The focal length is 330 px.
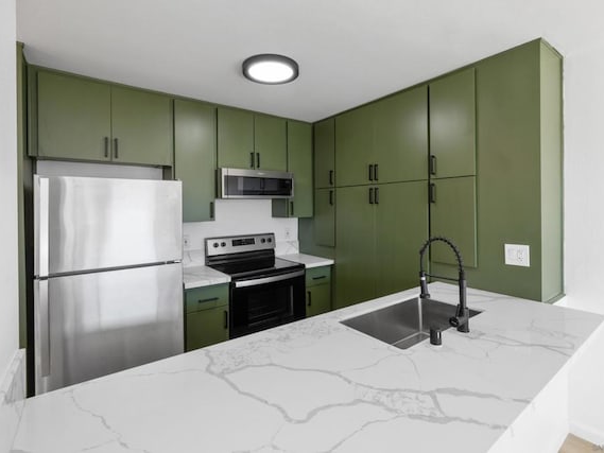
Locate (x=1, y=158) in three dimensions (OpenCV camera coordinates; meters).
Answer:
(-0.69, -0.16, 0.77)

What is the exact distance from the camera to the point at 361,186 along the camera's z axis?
9.34 ft

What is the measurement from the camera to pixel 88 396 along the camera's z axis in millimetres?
927

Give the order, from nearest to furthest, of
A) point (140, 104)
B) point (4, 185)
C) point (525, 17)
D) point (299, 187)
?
point (4, 185) < point (525, 17) < point (140, 104) < point (299, 187)

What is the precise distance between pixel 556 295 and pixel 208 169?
2.60 metres

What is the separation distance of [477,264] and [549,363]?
1.03 metres

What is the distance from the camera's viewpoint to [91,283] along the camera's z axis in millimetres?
1858

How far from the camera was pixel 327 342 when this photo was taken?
125cm

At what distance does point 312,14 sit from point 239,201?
199 cm

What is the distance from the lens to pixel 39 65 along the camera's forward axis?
208 cm

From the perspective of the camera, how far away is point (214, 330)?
2.45m

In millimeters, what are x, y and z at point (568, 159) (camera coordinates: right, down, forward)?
(1585, -397, 1902)

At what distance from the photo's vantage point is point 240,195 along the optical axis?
2856mm

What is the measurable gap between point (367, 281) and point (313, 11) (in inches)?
79.8

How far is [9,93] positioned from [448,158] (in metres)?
2.15

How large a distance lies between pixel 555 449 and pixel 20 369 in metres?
2.40

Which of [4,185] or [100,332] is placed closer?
[4,185]

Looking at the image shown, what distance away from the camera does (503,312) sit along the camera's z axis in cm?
156

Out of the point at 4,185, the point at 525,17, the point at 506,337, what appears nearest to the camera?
the point at 4,185

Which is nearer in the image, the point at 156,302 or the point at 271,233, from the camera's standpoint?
the point at 156,302

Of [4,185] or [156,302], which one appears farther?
[156,302]

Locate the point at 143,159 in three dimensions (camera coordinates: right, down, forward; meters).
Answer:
(-1.17, -0.50, 2.46)

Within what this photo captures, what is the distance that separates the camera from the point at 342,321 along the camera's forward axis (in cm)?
152
